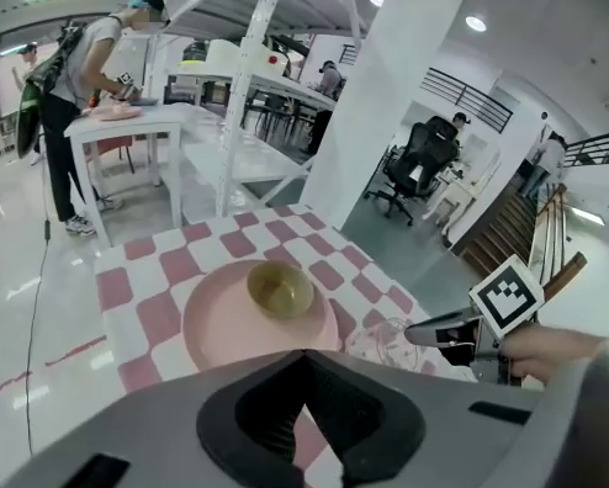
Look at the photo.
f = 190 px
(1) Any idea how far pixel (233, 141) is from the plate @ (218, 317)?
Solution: About 57.2 centimetres.
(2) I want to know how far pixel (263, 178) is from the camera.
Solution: About 85.4 centimetres.
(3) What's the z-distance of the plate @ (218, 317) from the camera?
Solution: About 27.2 centimetres.
